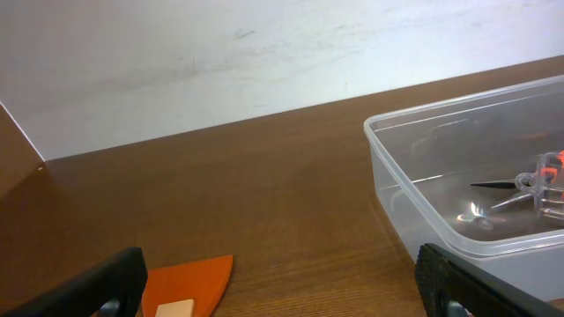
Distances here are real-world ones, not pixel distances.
Based on this photo, what's the distance between pixel column 436, row 27 and pixel column 347, row 77?
190 mm.
What's the z-distance of pixel column 241, row 304 from the camera?
264 mm.
Can you tell me whether pixel column 365, row 277 or pixel column 347, row 77 is closer to the camera?
Pixel column 365, row 277.
Report the depth value at pixel column 436, row 27.
550 mm.
So how far away from us is pixel column 116, row 45 in this picture?
531 mm.
Is pixel column 40, row 200 farther from the camera than pixel column 428, row 56, or is it the other way around?
Pixel column 428, row 56.
dist pixel column 365, row 277 to pixel column 428, row 56?
498 mm.
How far are pixel column 40, row 200 and pixel column 241, row 304 from each other?
460 mm.
